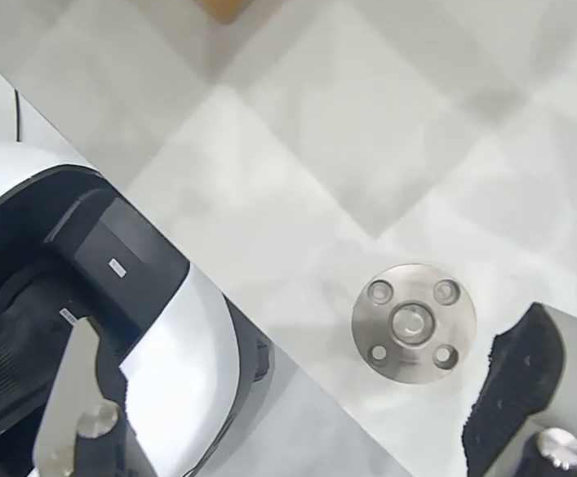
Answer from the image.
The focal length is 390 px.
The spot at pixel x=148, y=82 is at a depth of 0.238 metres.
Depth comparison of the spot at pixel x=432, y=4 and the spot at pixel x=437, y=337: the farther is the spot at pixel x=432, y=4.
The distance separating the spot at pixel x=437, y=337 and the spot at pixel x=414, y=86 is roughly 0.128 metres.
Comparing the spot at pixel x=268, y=314 with the spot at pixel x=90, y=47, the nearer to the camera is the spot at pixel x=268, y=314.
From the lens, the spot at pixel x=367, y=257 is about 0.203 metres away.
The photo places the spot at pixel x=414, y=86 at a depth of 0.208 metres.
